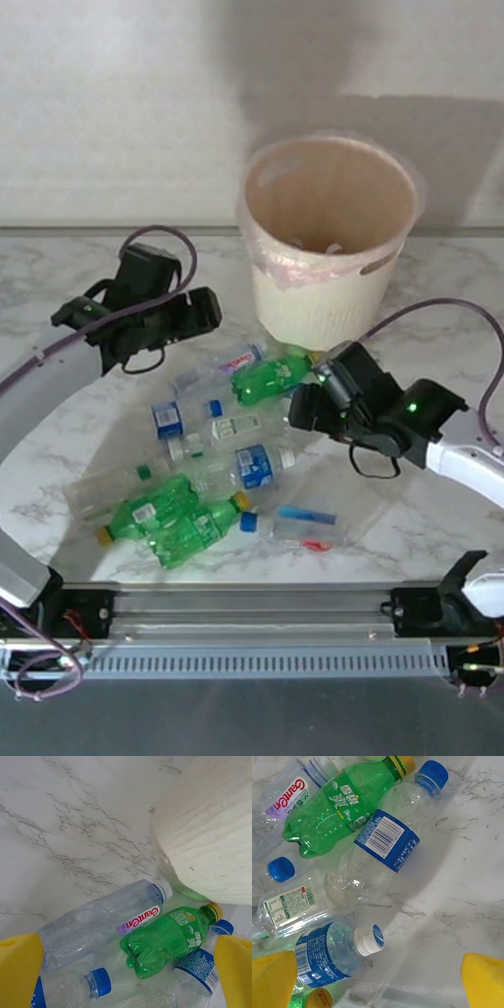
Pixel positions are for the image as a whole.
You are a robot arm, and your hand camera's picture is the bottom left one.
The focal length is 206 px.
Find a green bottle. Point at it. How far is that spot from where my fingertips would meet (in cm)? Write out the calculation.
Where the fingertips would meet: at (128, 945), depth ≈ 9.5 cm
Green bottle: at (169, 939), depth ≈ 25.3 cm
Forward = object depth - fingertip depth = 25.3 - 9.5 = 15.8 cm
Right of the fingertips ≈ 5.2 cm
Down from the fingertips ≈ 4.3 cm
Distance = sqrt(forward^2 + right^2 + down^2) = sqrt(15.8^2 + 5.2^2 + 4.3^2) = 17.2 cm
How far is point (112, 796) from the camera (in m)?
0.31
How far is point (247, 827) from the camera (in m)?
0.17
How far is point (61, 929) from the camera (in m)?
0.23
